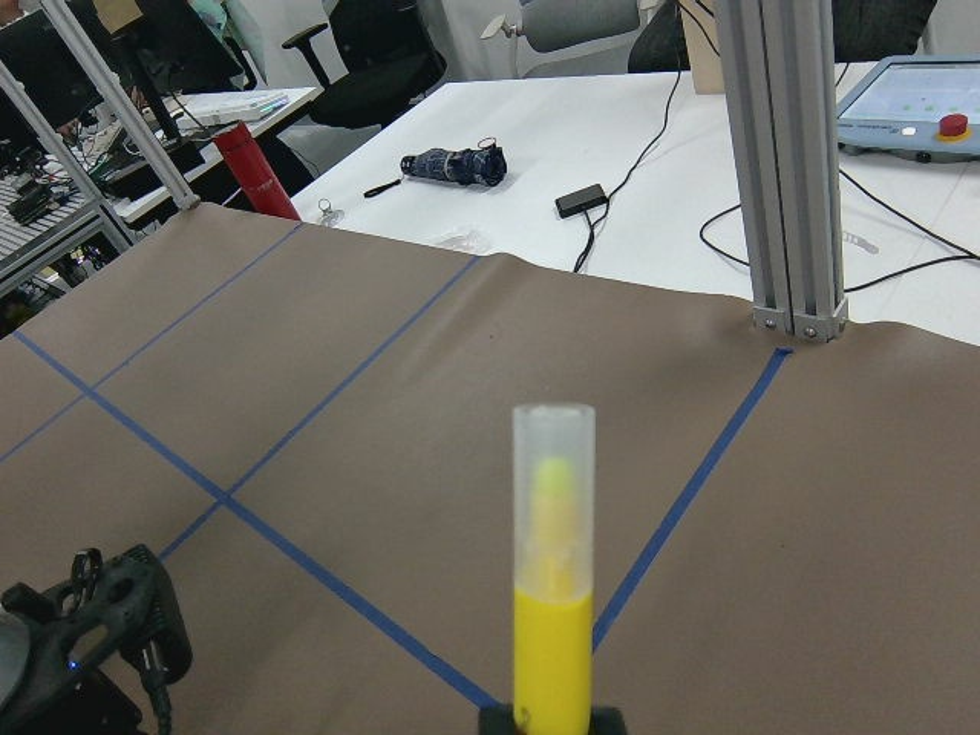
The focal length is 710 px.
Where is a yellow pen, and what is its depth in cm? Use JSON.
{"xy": [553, 435], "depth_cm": 14.1}
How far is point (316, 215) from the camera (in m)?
1.411
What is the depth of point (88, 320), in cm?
114.7
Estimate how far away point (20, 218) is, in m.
1.871
